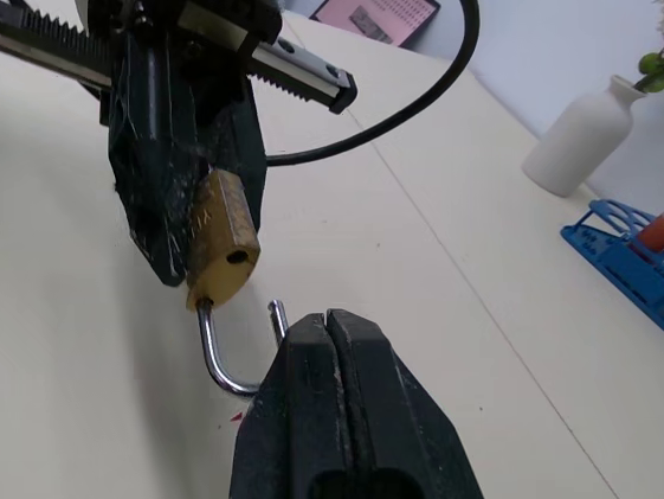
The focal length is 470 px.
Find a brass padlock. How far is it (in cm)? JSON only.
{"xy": [223, 254], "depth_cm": 9.6}
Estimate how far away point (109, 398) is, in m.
0.204
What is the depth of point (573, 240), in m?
0.500
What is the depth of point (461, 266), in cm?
37.8
